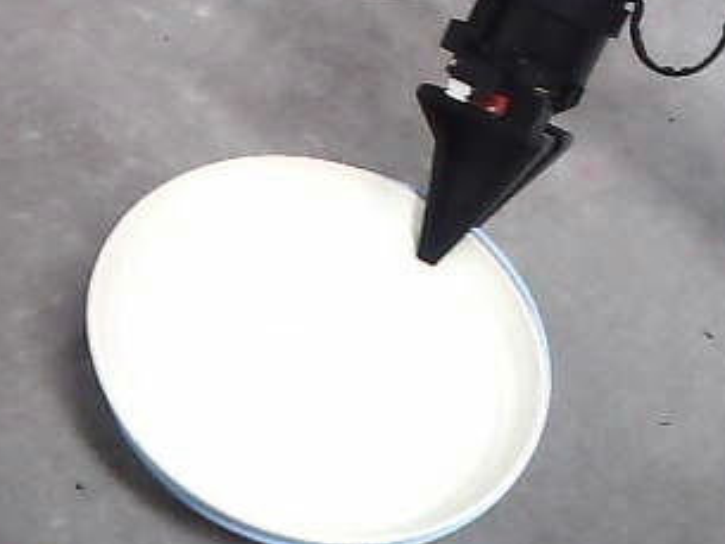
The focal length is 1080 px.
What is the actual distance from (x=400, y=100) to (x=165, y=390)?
30.1cm

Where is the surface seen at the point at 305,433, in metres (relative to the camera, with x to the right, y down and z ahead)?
(-0.025, 0.072, 0.478)

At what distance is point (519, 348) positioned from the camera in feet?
1.704

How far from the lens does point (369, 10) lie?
2.503 feet

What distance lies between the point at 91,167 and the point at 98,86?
72mm

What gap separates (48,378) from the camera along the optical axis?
49.5cm

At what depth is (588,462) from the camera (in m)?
0.528

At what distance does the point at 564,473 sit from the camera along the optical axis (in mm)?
519

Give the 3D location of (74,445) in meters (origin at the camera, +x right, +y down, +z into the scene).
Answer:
(-0.129, 0.078, 0.472)

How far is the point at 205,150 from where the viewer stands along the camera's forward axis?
631mm

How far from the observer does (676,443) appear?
0.550 m

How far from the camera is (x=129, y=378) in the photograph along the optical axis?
0.463m

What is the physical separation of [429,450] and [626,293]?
0.618ft

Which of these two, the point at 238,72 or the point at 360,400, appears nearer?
the point at 360,400

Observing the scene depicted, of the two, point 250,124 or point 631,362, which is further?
point 250,124

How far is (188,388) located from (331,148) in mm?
225

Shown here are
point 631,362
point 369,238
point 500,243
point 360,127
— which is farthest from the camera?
point 360,127

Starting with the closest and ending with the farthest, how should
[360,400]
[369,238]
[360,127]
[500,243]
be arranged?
[360,400], [369,238], [500,243], [360,127]

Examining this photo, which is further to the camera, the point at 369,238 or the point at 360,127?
the point at 360,127

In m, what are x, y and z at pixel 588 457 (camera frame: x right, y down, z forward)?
(0.109, 0.090, 0.530)

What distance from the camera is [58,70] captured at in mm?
655

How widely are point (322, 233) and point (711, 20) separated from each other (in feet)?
1.398

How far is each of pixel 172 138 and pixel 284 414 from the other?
0.221 meters
